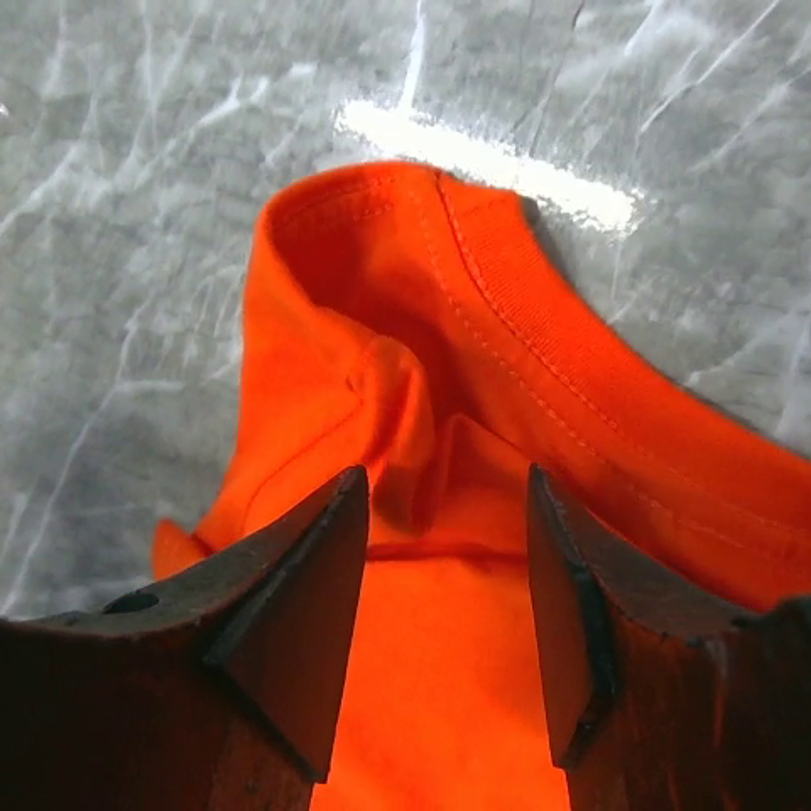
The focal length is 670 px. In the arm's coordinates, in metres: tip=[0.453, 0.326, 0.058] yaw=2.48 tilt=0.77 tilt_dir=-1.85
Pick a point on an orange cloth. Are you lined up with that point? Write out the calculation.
Orange cloth: pixel (472, 337)
Where the gripper would land, going straight down: (478, 460)
Offset right in the image ≈ -0.001 m
Offset up in the image ≈ 0.031 m
Image right, in the arm's axes = (cos(yaw), sin(yaw)) = (cos(2.48), sin(2.48)) = (-0.789, 0.614)
Image up, in the arm's axes = (-sin(yaw), cos(yaw)) = (-0.614, -0.789)
Move = offset right × image right + offset up × image up = -0.001 × (-0.789, 0.614) + 0.031 × (-0.614, -0.789) = (-0.018, -0.025) m
New position = tip + move = (0.453, 0.326) + (-0.018, -0.025) = (0.435, 0.301) m
Length of the move = √((-0.018)² + (-0.025)²) = 0.031 m
Lined up (within 0.02 m)? 0.031 ≥ 0.02, so no
